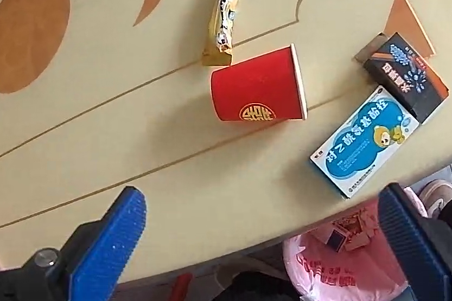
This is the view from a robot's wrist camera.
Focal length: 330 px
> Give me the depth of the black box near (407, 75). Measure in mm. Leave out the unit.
335
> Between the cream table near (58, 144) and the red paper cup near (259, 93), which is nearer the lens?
red paper cup
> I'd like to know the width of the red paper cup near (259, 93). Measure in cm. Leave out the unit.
6.3
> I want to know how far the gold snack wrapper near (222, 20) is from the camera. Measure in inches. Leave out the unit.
14.1
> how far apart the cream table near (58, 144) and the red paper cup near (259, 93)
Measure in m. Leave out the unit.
0.281
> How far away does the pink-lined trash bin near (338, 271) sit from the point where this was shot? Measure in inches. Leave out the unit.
24.3
